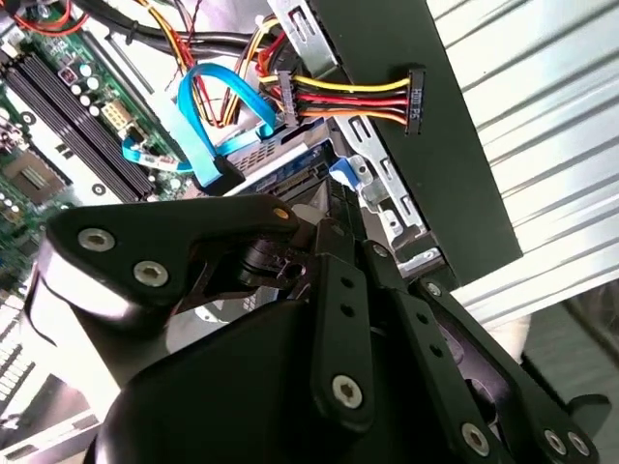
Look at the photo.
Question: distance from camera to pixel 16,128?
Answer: about 30.9 cm

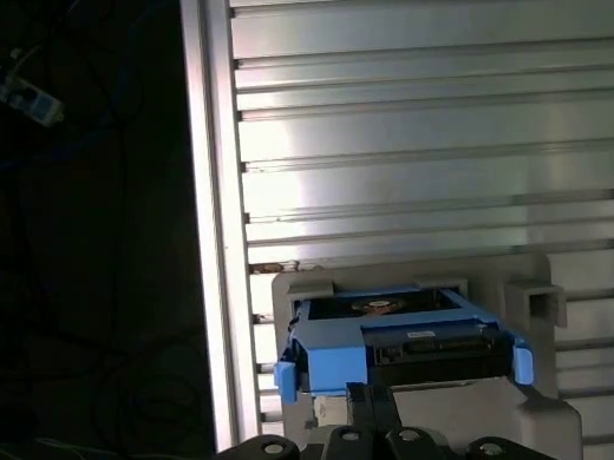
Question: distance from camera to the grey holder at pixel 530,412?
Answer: about 22.6 cm

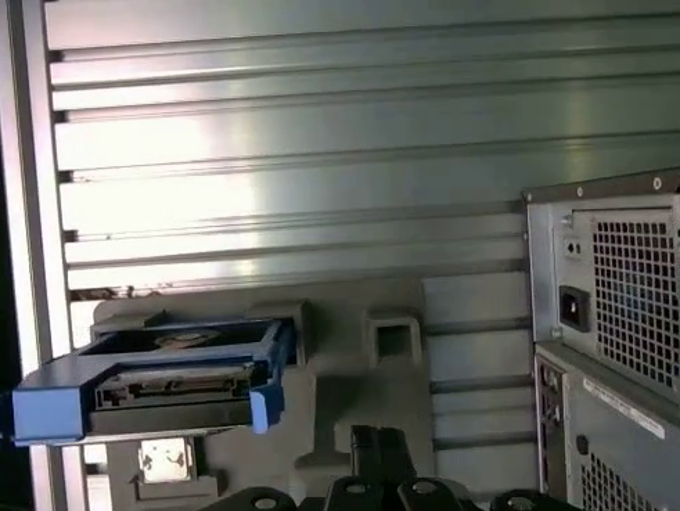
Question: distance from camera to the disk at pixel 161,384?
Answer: about 21.8 cm

